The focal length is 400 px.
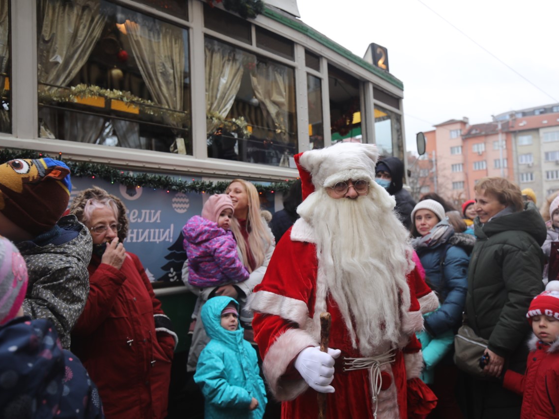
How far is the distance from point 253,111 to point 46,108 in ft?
8.24

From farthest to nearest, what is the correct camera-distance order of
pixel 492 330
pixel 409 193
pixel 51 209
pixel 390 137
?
1. pixel 390 137
2. pixel 409 193
3. pixel 492 330
4. pixel 51 209

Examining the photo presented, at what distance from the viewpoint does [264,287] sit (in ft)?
6.66

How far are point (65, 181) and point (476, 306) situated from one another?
9.61ft

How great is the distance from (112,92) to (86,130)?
511 mm

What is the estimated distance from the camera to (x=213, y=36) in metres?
4.68

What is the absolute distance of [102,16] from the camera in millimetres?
3964

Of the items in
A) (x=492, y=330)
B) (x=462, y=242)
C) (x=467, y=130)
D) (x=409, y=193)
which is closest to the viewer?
(x=492, y=330)

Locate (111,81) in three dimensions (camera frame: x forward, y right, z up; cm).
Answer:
(405, -168, 128)

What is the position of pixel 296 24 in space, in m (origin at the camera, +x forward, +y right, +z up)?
(5.59, 0.24, 2.58)

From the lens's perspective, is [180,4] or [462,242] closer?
[462,242]

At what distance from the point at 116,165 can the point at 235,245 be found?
1294mm

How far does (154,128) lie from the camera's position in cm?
418

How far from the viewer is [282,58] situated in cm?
551

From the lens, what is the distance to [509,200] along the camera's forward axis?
3192mm

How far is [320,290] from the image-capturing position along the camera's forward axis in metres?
1.97

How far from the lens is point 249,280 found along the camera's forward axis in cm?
359

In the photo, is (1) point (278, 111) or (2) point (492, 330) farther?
(1) point (278, 111)

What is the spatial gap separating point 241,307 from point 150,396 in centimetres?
121

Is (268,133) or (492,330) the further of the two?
(268,133)

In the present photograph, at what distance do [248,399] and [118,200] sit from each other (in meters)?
1.65

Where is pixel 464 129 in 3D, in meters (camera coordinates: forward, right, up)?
(60.56, 28.18, 12.22)

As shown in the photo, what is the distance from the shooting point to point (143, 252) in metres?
3.70
